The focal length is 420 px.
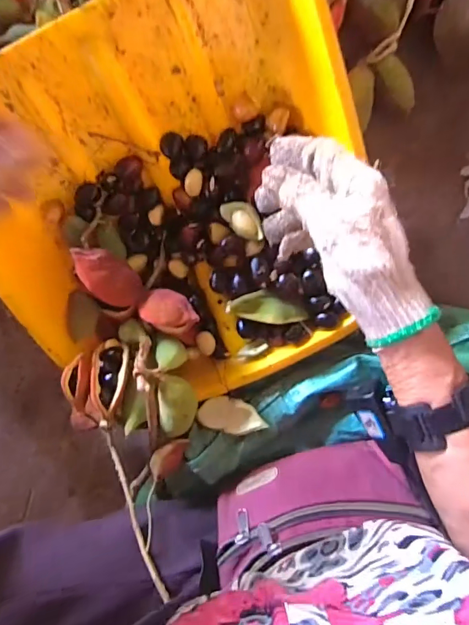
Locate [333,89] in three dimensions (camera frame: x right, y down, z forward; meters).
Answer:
(0.086, -0.194, 0.362)

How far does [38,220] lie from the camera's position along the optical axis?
0.44m

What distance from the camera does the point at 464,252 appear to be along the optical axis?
0.49 m

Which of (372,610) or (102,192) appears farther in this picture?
(102,192)

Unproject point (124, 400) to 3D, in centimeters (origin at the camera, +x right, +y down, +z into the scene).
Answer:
(-11.6, 9.3, 44.0)

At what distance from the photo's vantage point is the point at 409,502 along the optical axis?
1.224 ft

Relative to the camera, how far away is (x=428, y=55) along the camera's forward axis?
459mm

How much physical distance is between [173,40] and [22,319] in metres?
0.30

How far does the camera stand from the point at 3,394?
1.777 ft

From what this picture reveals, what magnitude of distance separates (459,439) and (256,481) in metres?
0.22

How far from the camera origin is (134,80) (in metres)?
0.39

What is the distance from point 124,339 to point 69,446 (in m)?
0.20

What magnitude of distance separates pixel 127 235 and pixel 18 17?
26.5 cm

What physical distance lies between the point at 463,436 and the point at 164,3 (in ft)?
1.38

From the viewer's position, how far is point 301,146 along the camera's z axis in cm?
33.0

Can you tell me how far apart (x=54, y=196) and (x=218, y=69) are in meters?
0.21

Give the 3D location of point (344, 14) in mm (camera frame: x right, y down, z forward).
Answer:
(120, -325, 454)

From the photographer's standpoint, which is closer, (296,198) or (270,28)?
(296,198)

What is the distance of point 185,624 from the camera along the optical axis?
0.945 ft

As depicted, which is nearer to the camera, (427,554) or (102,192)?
(427,554)

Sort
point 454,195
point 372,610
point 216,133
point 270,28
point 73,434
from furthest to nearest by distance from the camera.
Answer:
1. point 73,434
2. point 454,195
3. point 216,133
4. point 270,28
5. point 372,610

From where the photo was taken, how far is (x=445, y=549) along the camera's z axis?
266mm

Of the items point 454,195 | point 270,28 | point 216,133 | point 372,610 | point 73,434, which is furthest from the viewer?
point 73,434
